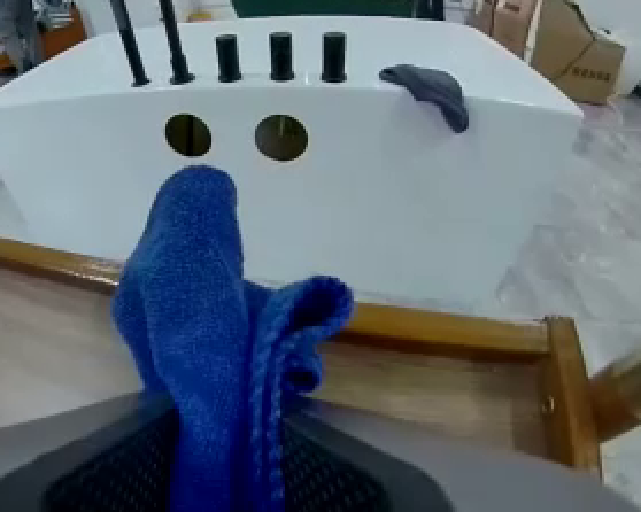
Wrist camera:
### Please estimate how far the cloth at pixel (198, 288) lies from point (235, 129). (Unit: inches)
approx. 25.0 inches

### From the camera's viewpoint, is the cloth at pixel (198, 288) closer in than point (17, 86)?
yes

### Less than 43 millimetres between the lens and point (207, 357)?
no

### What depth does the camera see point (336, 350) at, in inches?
approx. 5.5 inches

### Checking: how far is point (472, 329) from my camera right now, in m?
approx. 0.128 metres

